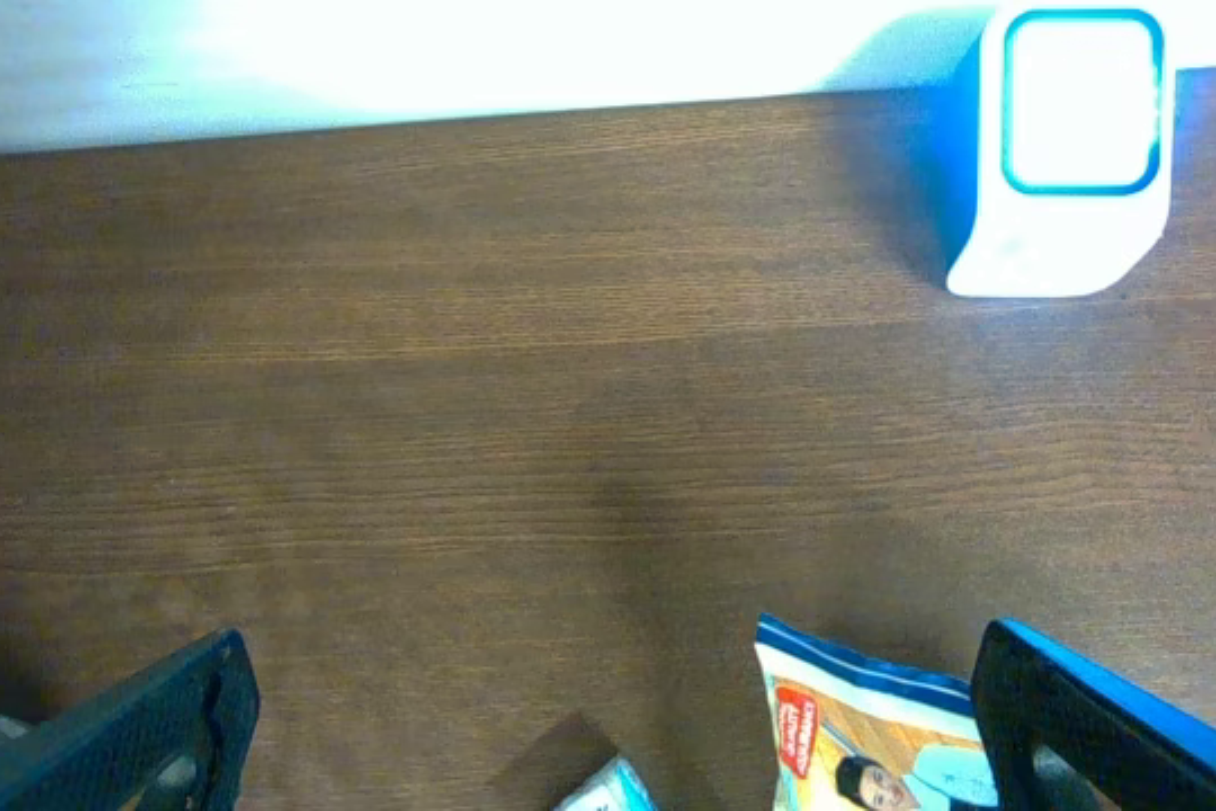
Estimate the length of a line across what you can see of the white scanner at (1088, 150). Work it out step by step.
True size: about 8.9 cm
Endpoints: (975, 147), (1168, 153)
Size in the image = sqrt((1168 - 975)^2 + (153 - 147)^2) = 193 px
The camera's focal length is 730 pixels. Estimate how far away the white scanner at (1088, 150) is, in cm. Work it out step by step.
Depth = focal length * true size / size in the image = 730 * 8.9 / 193 = 33.7 cm
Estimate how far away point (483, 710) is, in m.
0.341
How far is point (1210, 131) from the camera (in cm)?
42.3
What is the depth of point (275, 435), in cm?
38.2
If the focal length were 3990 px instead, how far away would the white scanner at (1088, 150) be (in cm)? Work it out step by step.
Depth = focal length * true size / size in the image = 3990 * 8.9 / 193 = 184.0 cm
